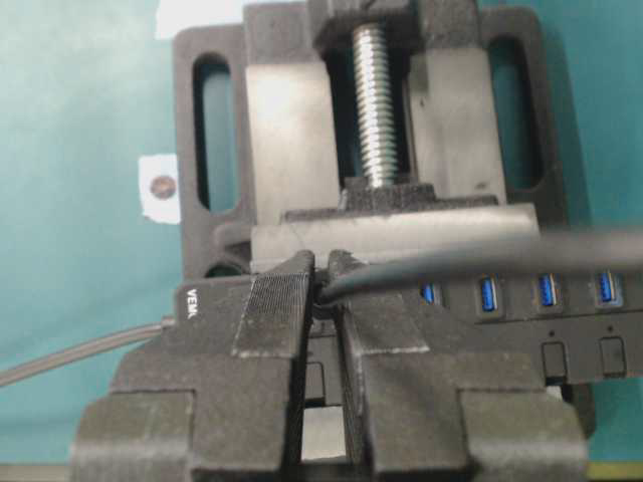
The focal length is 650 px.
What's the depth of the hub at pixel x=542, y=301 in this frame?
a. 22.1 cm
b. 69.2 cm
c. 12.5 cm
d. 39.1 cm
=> a. 22.1 cm
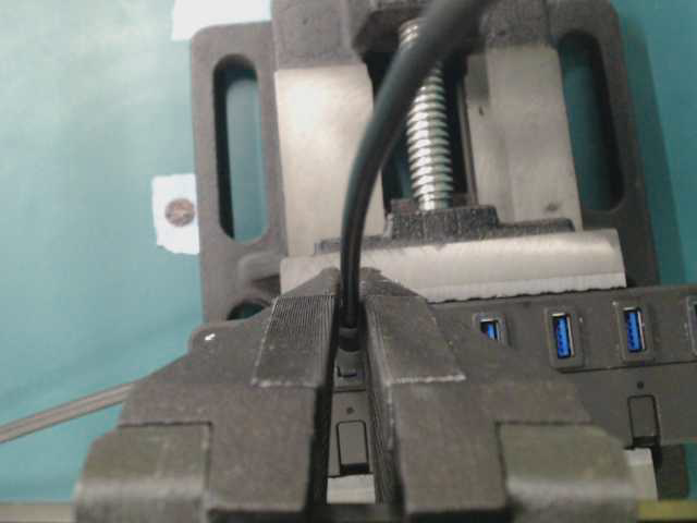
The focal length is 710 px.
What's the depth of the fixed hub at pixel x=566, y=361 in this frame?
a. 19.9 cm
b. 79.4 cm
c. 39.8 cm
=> a. 19.9 cm
